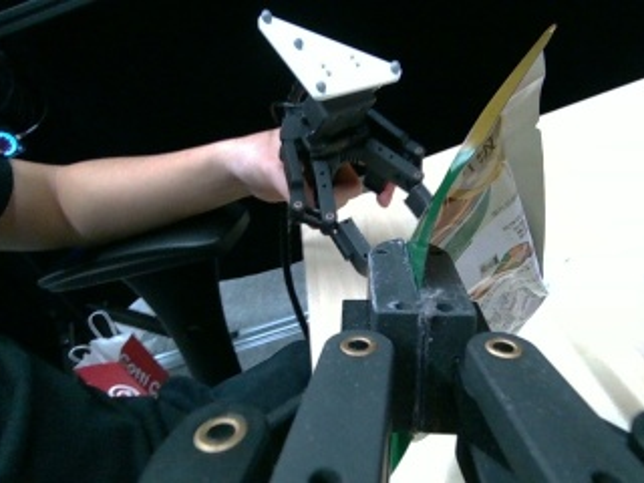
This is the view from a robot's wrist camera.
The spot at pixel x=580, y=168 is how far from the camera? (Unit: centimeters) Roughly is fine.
42 centimeters
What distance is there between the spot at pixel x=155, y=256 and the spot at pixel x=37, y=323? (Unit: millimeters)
1038 millimeters
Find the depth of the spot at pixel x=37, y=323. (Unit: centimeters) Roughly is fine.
126 centimeters
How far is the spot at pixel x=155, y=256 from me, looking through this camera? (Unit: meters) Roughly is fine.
0.45 meters
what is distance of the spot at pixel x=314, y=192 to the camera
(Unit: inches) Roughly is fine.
12 inches
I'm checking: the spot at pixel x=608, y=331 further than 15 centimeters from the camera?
yes
